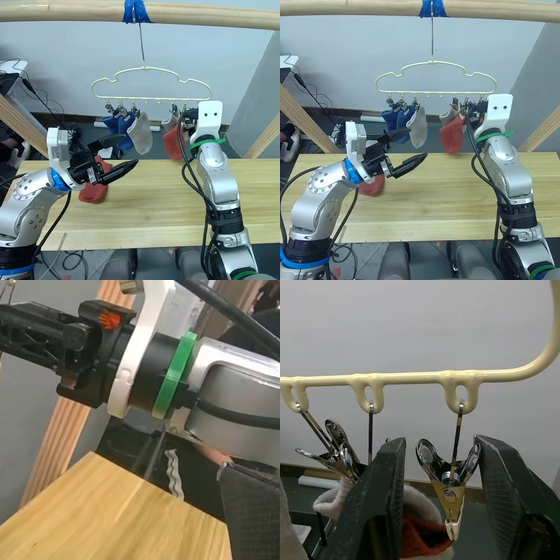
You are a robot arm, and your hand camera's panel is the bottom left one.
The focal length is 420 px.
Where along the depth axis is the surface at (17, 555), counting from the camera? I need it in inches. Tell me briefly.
Looking through the camera, the surface at (17, 555) is about 16.9 inches away.
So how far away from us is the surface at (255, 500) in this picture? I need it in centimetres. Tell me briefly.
The estimated depth of the surface at (255, 500) from the camera is 9.4 centimetres.
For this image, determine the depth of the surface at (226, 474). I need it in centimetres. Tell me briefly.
The range from the camera to the surface at (226, 474) is 10.8 centimetres.
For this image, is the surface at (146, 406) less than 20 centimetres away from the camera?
No.
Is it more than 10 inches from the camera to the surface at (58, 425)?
Yes.
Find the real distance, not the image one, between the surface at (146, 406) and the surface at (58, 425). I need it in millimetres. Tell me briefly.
The surface at (146, 406) and the surface at (58, 425) sit about 391 millimetres from each other.
